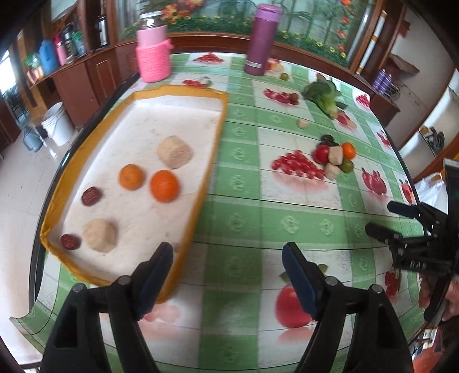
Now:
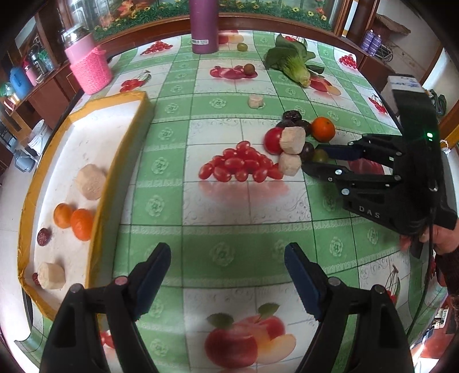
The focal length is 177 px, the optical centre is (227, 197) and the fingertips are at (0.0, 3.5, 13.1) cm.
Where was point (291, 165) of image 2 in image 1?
[333, 172]
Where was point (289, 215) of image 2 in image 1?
[329, 204]
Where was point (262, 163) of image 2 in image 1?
[311, 167]
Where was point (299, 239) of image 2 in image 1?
[336, 221]
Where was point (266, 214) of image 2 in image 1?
[316, 201]
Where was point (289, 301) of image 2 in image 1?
[334, 264]
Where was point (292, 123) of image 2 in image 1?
[330, 143]
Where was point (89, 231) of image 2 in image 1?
[175, 193]
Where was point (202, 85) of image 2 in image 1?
[260, 102]
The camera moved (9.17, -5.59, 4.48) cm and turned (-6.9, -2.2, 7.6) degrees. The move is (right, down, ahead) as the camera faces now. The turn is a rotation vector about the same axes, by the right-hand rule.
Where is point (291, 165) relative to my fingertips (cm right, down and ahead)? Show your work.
Same point in image 1: (333, 172)
Lens distortion: too large to triangulate
Estimated depth: about 17.4 cm
Right of the camera: about 6.7 cm
Down from the camera: about -3.3 cm
From the fingertips = (right, down, depth) - fingertips = (6.7, -3.3, 17.4) - (0.0, 3.5, 13.1) = (6.7, -6.8, 4.3) cm
Would closing now pinch that exact spot? no
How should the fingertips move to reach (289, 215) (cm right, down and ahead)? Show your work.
Same point in image 1: (329, 204)
Lens distortion: too large to triangulate
Estimated depth: about 17.3 cm
Right of the camera: about 6.4 cm
Down from the camera: about 1.9 cm
From the fingertips = (right, down, depth) - fingertips = (6.4, 1.9, 17.3) - (0.0, 3.5, 13.1) = (6.4, -1.6, 4.2) cm
Would closing now pinch that exact spot? no
